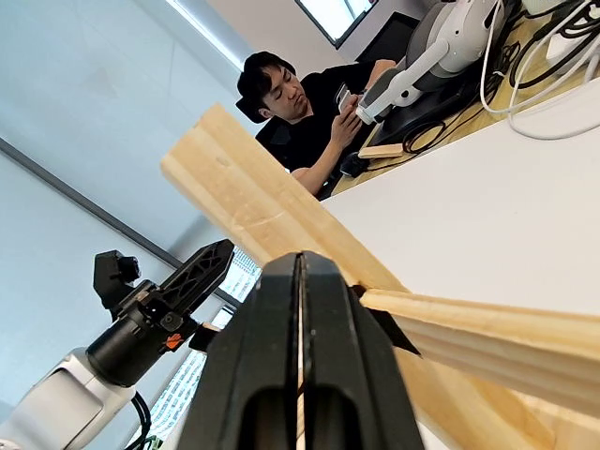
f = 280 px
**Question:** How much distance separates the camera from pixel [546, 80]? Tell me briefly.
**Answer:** The depth is 13.2 inches.

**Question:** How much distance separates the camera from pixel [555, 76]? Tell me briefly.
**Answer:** The depth is 12.9 inches.

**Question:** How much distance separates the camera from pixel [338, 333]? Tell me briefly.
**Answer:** The depth is 2.5 inches.

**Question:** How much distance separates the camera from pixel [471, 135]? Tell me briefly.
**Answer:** The depth is 15.0 inches.

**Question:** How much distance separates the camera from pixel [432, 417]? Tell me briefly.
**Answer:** The depth is 4.5 inches.

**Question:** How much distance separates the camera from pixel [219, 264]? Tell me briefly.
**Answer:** The depth is 10.1 inches.

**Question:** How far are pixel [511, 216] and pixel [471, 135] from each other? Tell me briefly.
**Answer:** My estimate is 7.0 inches.

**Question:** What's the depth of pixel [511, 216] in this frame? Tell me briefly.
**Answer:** Approximately 10.0 inches.

